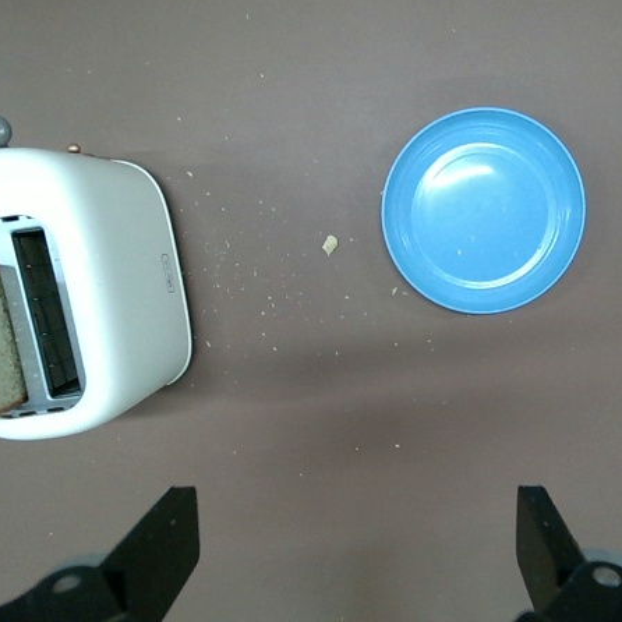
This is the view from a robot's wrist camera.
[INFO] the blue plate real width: 19.8 centimetres
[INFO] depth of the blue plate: 53.9 centimetres
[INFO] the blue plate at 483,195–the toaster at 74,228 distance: 35.8 centimetres
